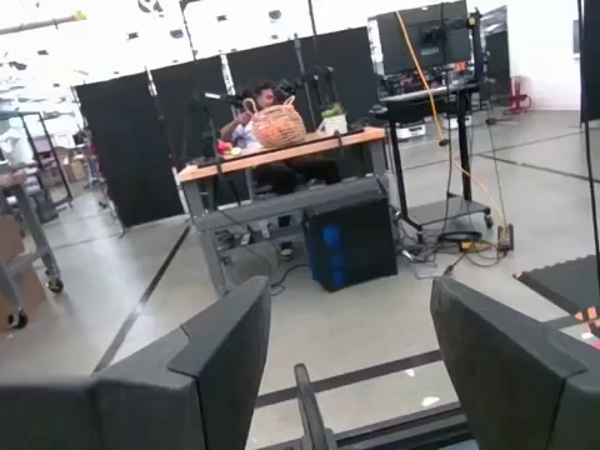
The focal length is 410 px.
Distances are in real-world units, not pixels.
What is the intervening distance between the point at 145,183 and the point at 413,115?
301.8cm

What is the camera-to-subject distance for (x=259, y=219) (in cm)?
219.6

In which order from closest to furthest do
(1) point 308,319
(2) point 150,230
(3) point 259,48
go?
(1) point 308,319
(3) point 259,48
(2) point 150,230

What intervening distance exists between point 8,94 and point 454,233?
4.579m

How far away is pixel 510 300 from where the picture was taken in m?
1.837

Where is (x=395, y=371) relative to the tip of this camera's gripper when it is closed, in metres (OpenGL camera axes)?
(0.358, -0.549, -1.439)

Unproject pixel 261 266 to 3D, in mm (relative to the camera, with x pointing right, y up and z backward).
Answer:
(-258, -287, -2784)

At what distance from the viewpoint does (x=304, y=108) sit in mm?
2288

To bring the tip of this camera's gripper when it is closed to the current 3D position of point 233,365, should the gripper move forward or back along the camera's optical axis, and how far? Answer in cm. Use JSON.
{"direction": "back", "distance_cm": 3.4}

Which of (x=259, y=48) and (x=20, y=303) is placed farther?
(x=259, y=48)

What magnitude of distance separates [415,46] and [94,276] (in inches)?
115.92

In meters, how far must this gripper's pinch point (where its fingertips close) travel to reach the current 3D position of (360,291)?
2.155

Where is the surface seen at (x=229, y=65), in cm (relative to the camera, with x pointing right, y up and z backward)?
(-62.5, 141.7, -362.7)

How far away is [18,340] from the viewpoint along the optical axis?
2.499 meters

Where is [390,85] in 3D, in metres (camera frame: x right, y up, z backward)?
(0.520, 0.797, -2.306)

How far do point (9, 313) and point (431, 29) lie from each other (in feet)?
10.119

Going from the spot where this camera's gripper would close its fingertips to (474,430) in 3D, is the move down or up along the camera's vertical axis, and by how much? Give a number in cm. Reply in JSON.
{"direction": "down", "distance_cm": 2.3}

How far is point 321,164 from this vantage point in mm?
2206

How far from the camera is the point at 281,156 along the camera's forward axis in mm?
2036

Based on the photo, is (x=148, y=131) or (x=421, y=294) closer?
(x=421, y=294)

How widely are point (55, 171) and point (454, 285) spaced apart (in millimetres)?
5538

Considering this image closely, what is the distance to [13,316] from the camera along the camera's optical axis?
8.757ft

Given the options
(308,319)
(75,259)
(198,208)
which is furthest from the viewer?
(75,259)

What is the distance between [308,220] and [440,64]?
1.111 metres

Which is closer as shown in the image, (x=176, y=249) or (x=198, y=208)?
(x=198, y=208)

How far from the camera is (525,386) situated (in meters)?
0.064

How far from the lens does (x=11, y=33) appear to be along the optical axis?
13.282 feet
